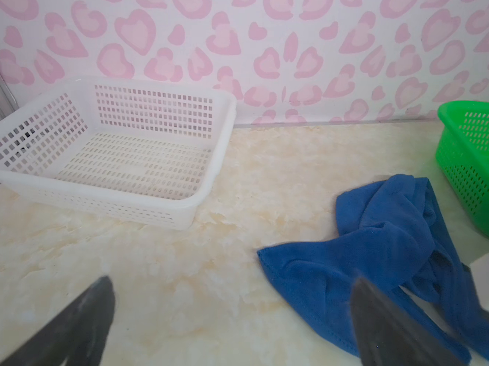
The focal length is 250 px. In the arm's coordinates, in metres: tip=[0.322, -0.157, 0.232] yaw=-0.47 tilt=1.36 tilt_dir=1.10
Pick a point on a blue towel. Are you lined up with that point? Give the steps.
Blue towel: pixel (382, 247)
Going straight down, the gripper lands: below the image
Gap right in the image ≈ 0.190 m
Gap up in the image ≈ 0.119 m
Image right, in the arm's axes = (cos(yaw), sin(yaw)) = (cos(-0.47), sin(-0.47)) = (0.892, -0.453)
Image up, in the arm's axes = (-sin(yaw), cos(yaw)) = (0.453, 0.892)
Move = gap right × image right + gap up × image up = 0.190 × (0.892, -0.453) + 0.119 × (0.453, 0.892) = (0.223, 0.020) m
Goal = tip + move = (0.322, -0.157) + (0.223, 0.020) = (0.545, -0.137) m
Length of the move = √(0.223² + 0.020²) = 0.224 m
Lined up (within 0.02 m)? 0.224 ≥ 0.02, so no
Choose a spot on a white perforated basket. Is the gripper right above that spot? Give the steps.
White perforated basket: pixel (153, 87)
Going straight down, the gripper lands: below the image
Gap right in the image ≈ -0.141 m
Gap up in the image ≈ 0.407 m
Image right, in the arm's axes = (cos(yaw), sin(yaw)) = (cos(-0.47), sin(-0.47)) = (0.892, -0.453)
Image up, in the arm's axes = (-sin(yaw), cos(yaw)) = (0.453, 0.892)
Move = gap right × image right + gap up × image up = -0.141 × (0.892, -0.453) + 0.407 × (0.453, 0.892) = (0.059, 0.427) m
Goal = tip + move = (0.322, -0.157) + (0.059, 0.427) = (0.381, 0.270) m
Length of the move = √(0.059² + 0.427²) = 0.431 m
Lined up (within 0.02 m)? 0.431 ≥ 0.02, so no
